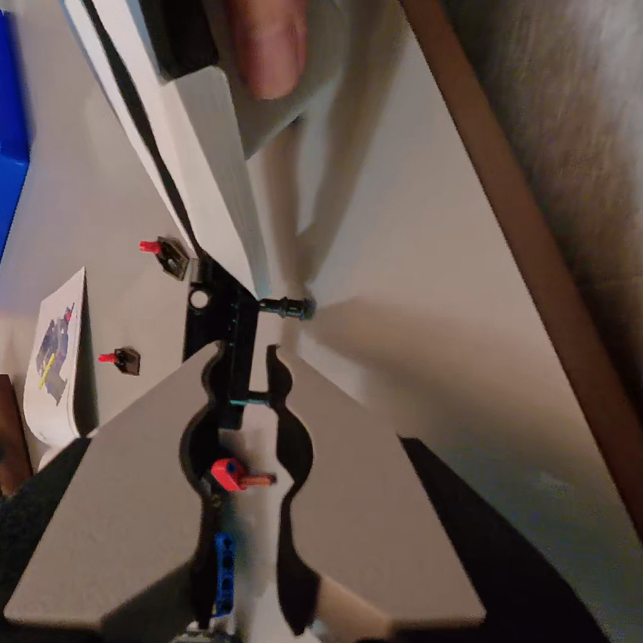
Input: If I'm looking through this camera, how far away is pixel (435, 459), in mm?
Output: 92 mm.
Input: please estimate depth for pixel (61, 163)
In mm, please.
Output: 354 mm.
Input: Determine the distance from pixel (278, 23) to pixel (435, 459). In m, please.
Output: 0.103 m.
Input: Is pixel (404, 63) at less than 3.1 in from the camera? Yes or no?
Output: No.
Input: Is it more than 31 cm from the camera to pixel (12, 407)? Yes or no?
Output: Yes.
